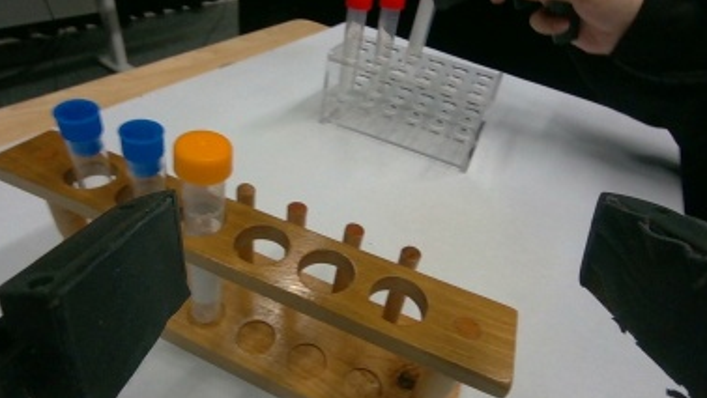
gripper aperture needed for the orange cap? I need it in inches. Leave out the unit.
0.8
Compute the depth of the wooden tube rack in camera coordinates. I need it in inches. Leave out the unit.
8.4
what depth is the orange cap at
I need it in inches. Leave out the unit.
5.8
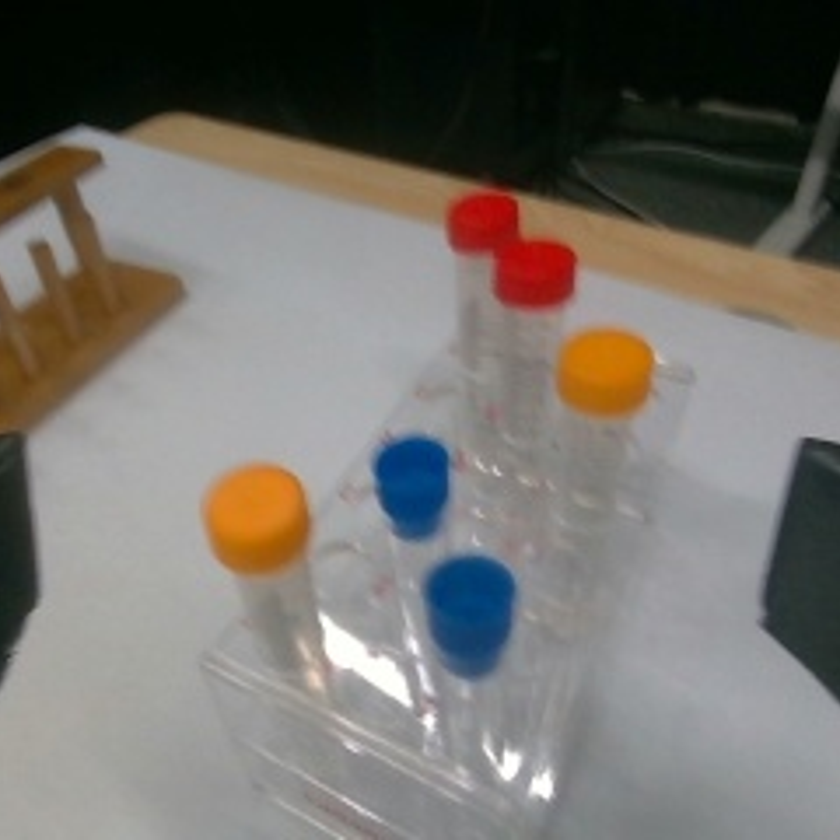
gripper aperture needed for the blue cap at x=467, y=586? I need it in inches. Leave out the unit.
0.6
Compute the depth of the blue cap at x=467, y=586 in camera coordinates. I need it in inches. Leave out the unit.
5.3
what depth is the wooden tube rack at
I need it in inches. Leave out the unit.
14.7
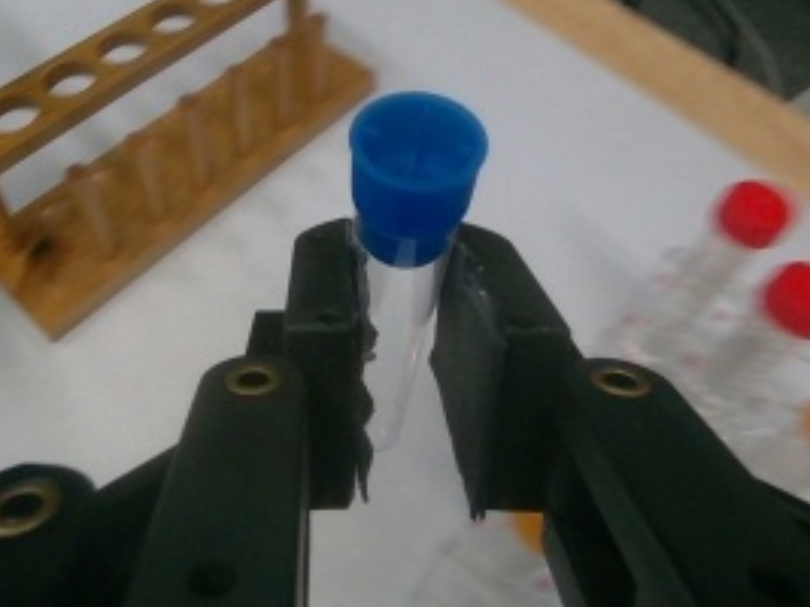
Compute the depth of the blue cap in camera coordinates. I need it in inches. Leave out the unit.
2.8
